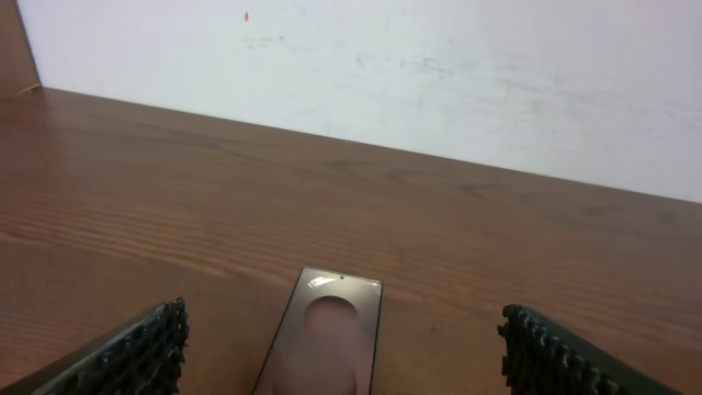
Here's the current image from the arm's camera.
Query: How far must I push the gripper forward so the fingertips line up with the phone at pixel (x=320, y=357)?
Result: 11.7 centimetres
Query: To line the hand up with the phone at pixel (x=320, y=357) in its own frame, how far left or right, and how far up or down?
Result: left 2.4 centimetres, down 15.4 centimetres
